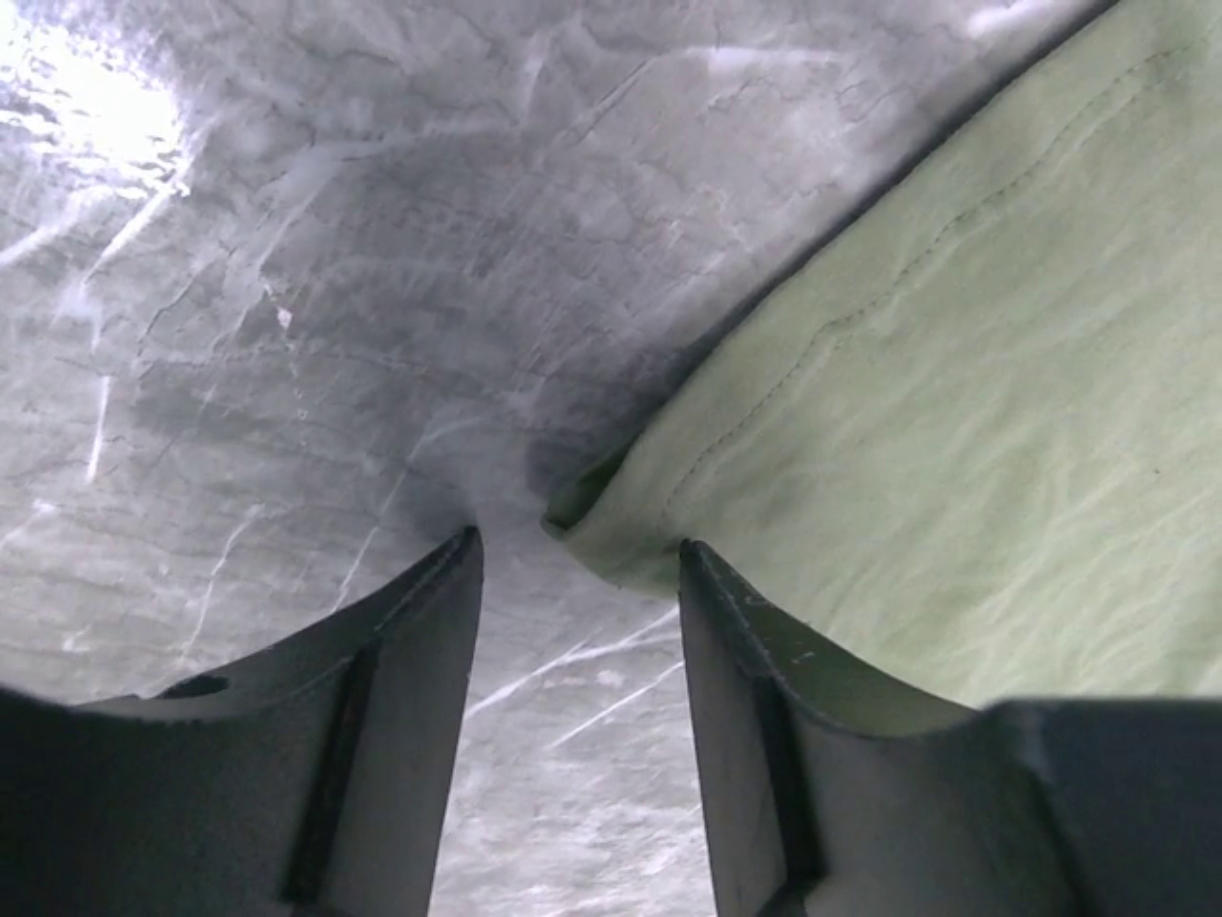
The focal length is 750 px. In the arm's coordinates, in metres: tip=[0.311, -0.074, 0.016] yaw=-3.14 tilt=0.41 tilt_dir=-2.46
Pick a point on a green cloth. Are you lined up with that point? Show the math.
Green cloth: pixel (948, 447)
Going straight down, the gripper lands at: (577, 550)
Gap right in the picture ~ 0.087 m
Gap up in the picture ~ 0.007 m
Picture right, in the arm's axes = (cos(yaw), sin(yaw)) = (cos(-3.14), sin(-3.14)) = (-1.000, -0.002)
Picture up, in the arm's axes = (-sin(yaw), cos(yaw)) = (0.002, -1.000)
Move = gap right * picture right + gap up * picture up = 0.087 * (-1.000, -0.002) + 0.007 * (0.002, -1.000) = (-0.087, -0.007) m
New position = tip + move = (0.311, -0.074) + (-0.087, -0.007) = (0.224, -0.081) m
Length of the move = sqrt((-0.087)**2 + (-0.007)**2) = 0.087 m
Lined up (within 0.02 m)? 0.087 >= 0.02, so no
